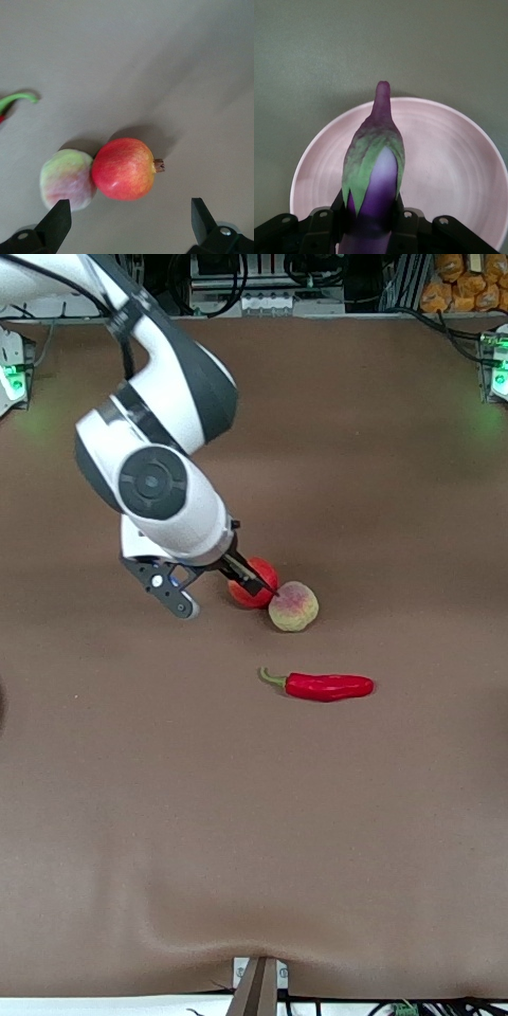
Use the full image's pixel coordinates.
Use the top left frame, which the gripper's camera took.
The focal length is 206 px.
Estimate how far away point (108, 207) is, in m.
0.317
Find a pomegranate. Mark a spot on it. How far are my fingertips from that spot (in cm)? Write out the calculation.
Where the fingertips would meet: pixel (131, 202), depth ≈ 16.4 cm
Pomegranate: pixel (123, 167), depth ≈ 21.5 cm
Ahead = object depth - fingertip depth = 21.5 - 16.4 = 5.1 cm
Right of the fingertips ≈ -1.1 cm
Down from the fingertips ≈ -1.8 cm
Straight-line distance = √(ahead² + right² + down²) = √(5.1² + (-1.1)² + (-1.8)²) = 5.5 cm
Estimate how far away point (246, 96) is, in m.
0.272
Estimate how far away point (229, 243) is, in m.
0.095
